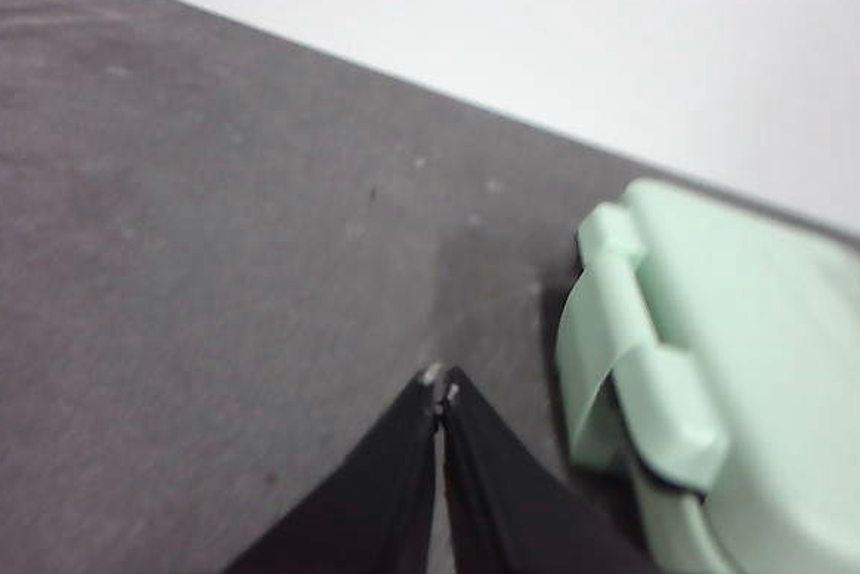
tool tip to the lid, in tool frame
I need it in cm. Reply in plain English.
From the current fingertip position, the lid is reached by moving 11.5 centimeters to the right, 7.2 centimeters down and 9.1 centimeters forward.
